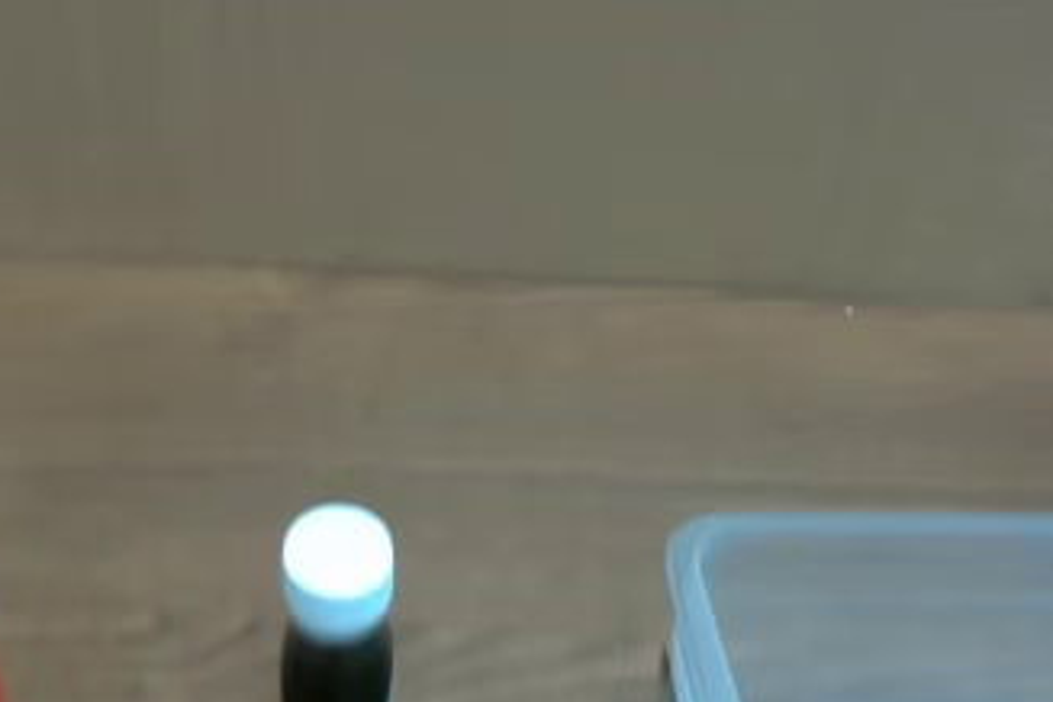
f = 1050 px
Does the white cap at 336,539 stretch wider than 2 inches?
no
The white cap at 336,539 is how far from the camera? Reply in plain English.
Seen from the camera, the white cap at 336,539 lies at a depth of 11 inches.
